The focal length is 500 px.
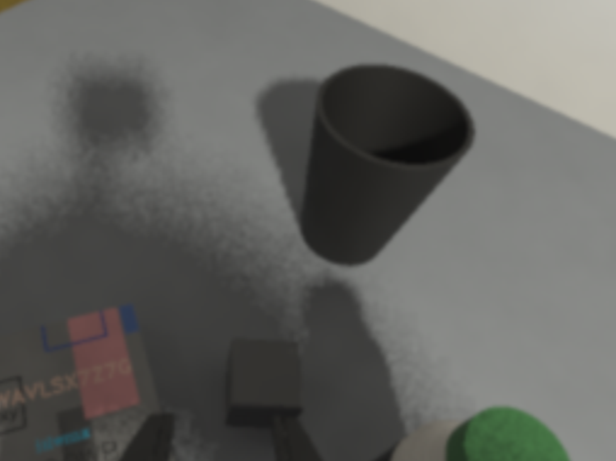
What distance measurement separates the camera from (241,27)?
45.0cm

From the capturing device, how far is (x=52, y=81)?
360mm

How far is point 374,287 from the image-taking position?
0.308 m

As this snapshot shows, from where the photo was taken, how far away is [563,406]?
28.8 cm

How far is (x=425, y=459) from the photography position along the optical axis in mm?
165

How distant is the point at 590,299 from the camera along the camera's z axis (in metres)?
0.339

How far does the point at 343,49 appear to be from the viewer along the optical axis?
0.458 meters

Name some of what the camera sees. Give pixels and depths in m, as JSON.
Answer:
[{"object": "cup", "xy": [364, 185], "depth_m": 0.247}, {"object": "book", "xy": [27, 440], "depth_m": 0.198}]

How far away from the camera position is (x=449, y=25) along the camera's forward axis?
1.839ft
